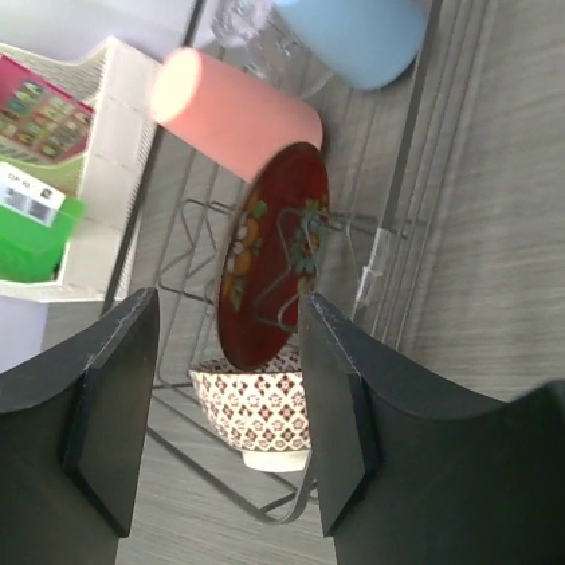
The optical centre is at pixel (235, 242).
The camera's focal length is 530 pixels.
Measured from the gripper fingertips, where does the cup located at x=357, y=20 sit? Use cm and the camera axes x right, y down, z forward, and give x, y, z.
(8.8, -17.2, 21.4)

